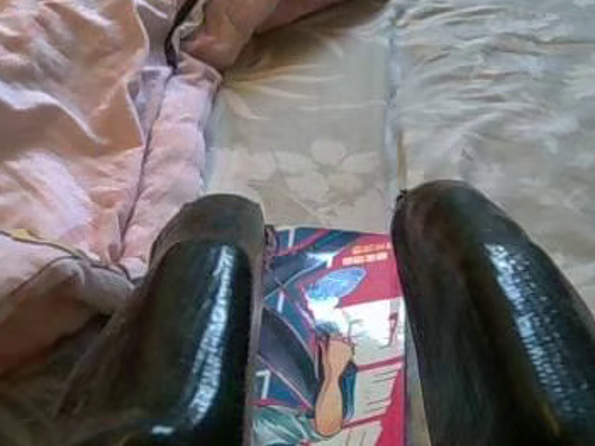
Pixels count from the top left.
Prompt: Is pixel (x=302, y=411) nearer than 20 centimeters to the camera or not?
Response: Nope

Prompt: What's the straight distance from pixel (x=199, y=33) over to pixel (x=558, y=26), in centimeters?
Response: 34.8

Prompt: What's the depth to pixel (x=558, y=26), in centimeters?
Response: 65.5

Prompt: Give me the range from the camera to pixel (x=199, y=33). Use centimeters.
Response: 58.0

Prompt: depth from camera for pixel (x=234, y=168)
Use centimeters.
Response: 49.3

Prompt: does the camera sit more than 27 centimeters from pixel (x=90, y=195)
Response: Yep

